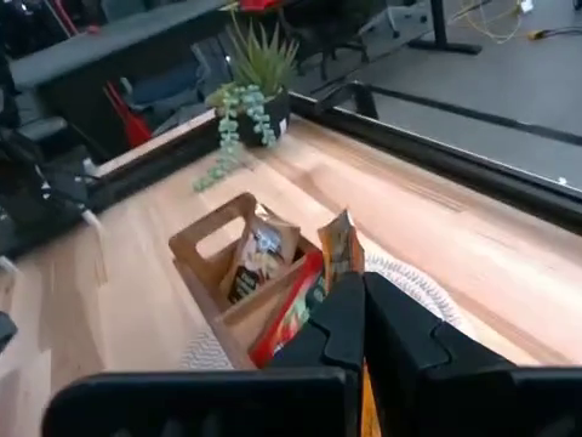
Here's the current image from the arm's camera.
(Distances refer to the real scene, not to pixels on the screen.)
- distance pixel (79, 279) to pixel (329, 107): 0.36 m.
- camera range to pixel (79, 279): 0.43 m.
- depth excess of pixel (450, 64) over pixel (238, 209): 2.40 m.
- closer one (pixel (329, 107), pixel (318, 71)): Pixel (329, 107).
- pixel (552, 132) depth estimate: 1.71 m.
